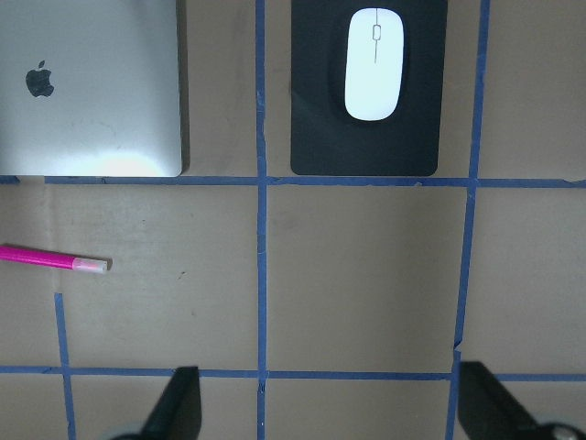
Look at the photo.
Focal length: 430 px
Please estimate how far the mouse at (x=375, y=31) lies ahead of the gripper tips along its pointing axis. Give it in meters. Around 0.303 m forward.
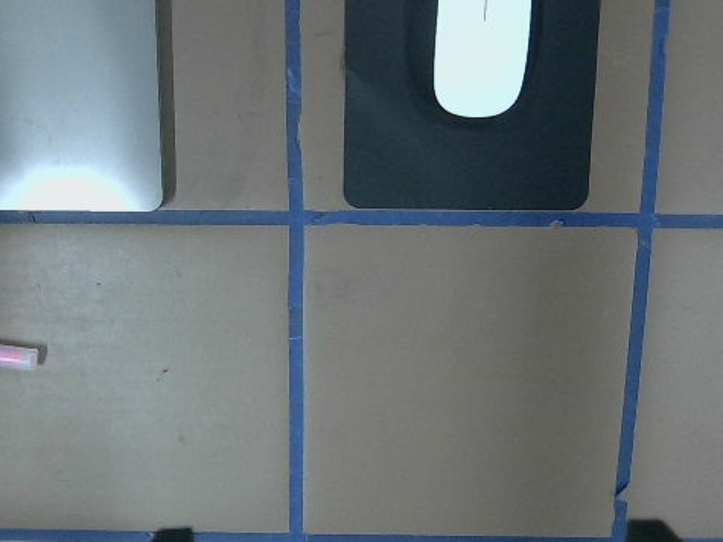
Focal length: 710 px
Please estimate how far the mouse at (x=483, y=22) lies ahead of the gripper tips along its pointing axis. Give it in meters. Around 0.304 m forward.
